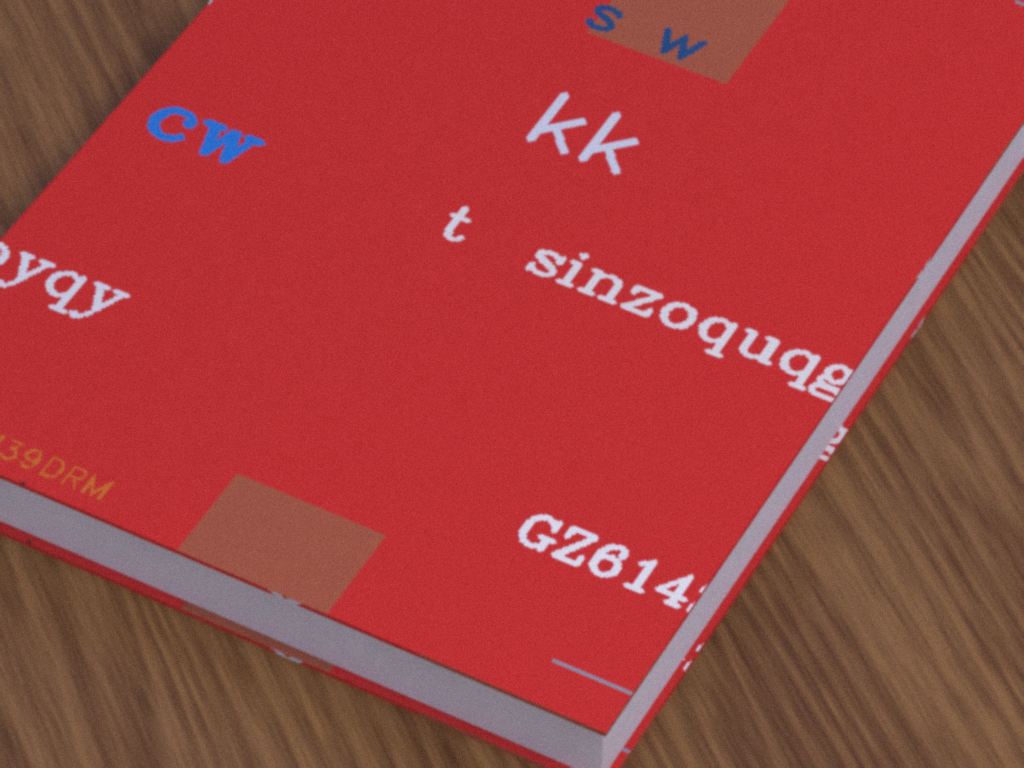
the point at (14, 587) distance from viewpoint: 81.7 centimeters.
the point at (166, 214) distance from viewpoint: 85.7 centimeters.
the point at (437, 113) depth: 87.6 centimeters.
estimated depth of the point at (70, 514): 81.3 centimeters.
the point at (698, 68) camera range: 88.5 centimeters.
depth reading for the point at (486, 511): 80.7 centimeters.
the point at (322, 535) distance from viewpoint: 80.3 centimeters.
